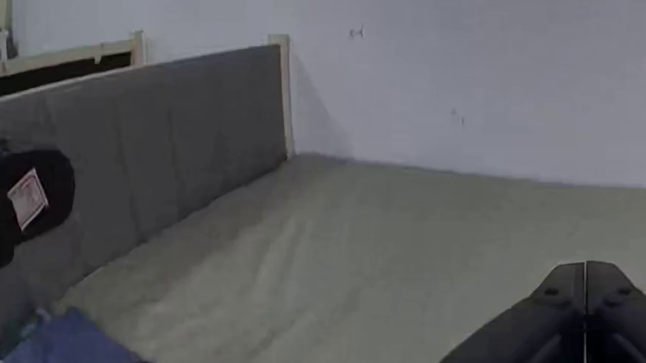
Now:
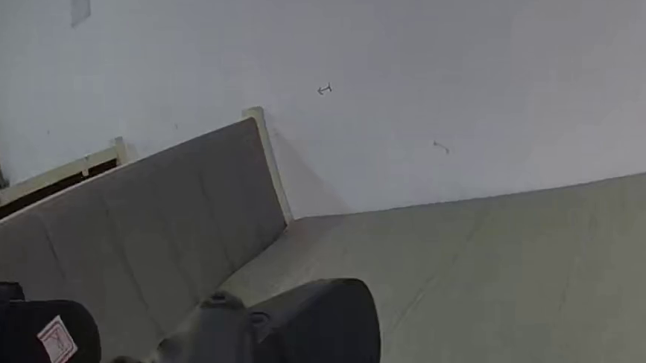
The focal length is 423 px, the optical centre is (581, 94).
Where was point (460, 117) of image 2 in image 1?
[483, 93]
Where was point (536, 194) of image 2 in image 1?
[539, 184]
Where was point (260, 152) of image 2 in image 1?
[278, 79]
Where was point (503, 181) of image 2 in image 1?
[509, 164]
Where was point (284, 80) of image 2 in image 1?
[317, 15]
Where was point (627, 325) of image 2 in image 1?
hidden
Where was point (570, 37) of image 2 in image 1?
[609, 41]
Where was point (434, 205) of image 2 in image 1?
[436, 171]
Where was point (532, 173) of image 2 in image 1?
[540, 163]
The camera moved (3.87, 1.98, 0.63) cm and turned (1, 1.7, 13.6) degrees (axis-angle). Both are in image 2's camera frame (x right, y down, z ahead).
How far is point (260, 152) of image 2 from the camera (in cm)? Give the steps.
In image 1: (278, 79)
Lens distortion: too large to triangulate
Depth by eye ≈ 102.5 cm
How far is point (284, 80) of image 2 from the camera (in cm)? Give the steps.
In image 1: (317, 15)
Lens distortion: too large to triangulate
Depth by eye ≈ 107.2 cm
